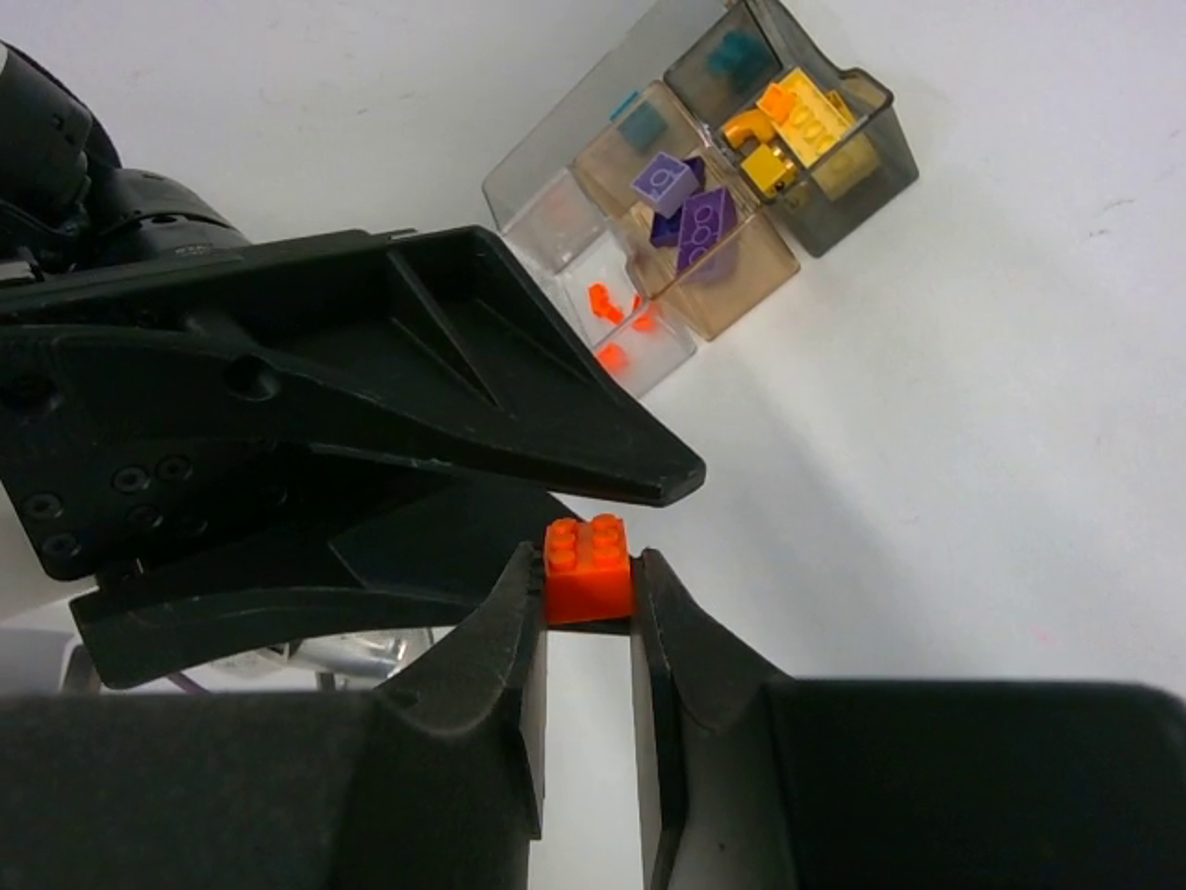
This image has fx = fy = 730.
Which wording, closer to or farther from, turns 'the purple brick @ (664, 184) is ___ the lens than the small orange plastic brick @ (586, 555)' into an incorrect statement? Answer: closer to
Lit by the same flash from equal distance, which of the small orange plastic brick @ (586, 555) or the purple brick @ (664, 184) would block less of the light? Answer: the small orange plastic brick
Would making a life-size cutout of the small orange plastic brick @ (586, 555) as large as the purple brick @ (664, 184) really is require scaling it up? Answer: yes
